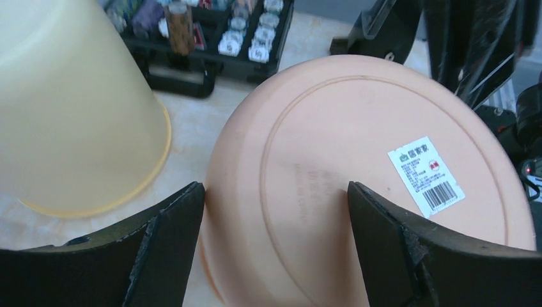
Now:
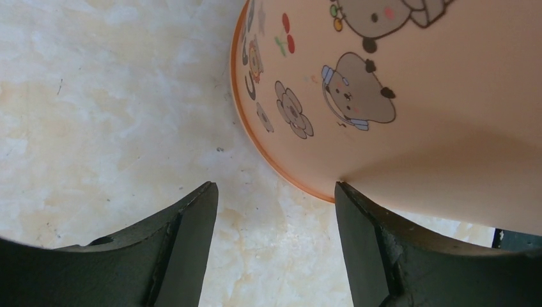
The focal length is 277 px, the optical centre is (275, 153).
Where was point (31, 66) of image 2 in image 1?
[195, 139]
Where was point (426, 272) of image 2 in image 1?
on the gripper
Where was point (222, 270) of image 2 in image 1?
hidden
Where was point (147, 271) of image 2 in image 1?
on the gripper
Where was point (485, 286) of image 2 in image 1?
on the gripper
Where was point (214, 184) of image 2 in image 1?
on the gripper
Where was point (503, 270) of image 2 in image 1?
on the gripper
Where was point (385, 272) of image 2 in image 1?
on the gripper
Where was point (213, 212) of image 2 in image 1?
on the gripper
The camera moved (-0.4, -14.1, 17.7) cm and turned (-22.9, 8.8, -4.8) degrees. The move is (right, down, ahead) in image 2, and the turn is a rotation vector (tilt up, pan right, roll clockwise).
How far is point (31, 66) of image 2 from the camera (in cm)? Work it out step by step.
Same point in image 1: (195, 139)
Lens distortion: small
With the camera's turn undone = (195, 139) rotated by (22.9, -8.8, 4.8) degrees = (140, 4)
Shift in x = 140 - 31 = 109 px
Pixels from centre = 140 - 275 = -135 px
Depth = (focal length × move right - pixels from centre × move ahead) / shift = (277 × (-0.4) - (-135) × 17.7) / 109 = (-110.8 - (-2389.5)) / 109 = 2278.7 / 109 = 20.9 cm
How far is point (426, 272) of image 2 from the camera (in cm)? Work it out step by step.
Same point in image 1: it moves with the camera, so can't triangulate
Depth ≈ 5.8 cm
